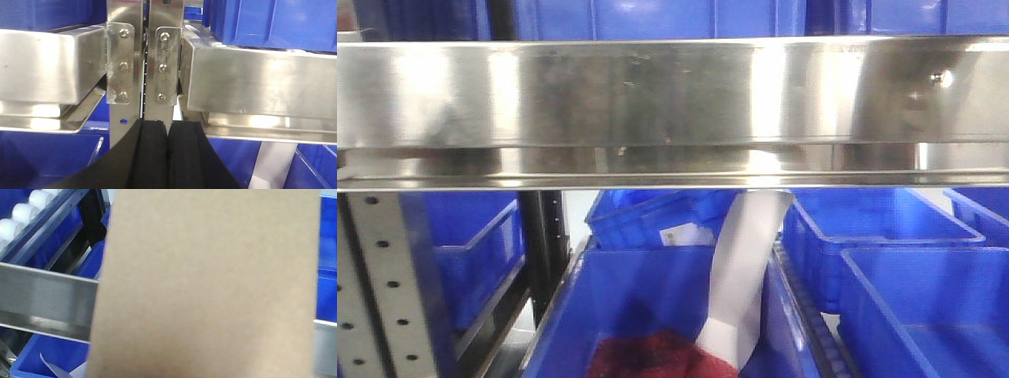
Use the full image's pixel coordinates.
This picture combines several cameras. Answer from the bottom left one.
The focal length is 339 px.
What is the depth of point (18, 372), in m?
0.745
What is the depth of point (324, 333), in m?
0.305
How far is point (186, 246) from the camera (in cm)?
8.7
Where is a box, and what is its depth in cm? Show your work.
Pixel: (199, 339)
Endpoints: (90, 341), (313, 350)
Span in pixels = sqrt((313 - 90)^2 + (350 - 341)^2) = 223 px
True span: about 5.4 cm
Distance = focal length * true span / span in pixels = 339 * 5.4 / 223 = 8.2 cm
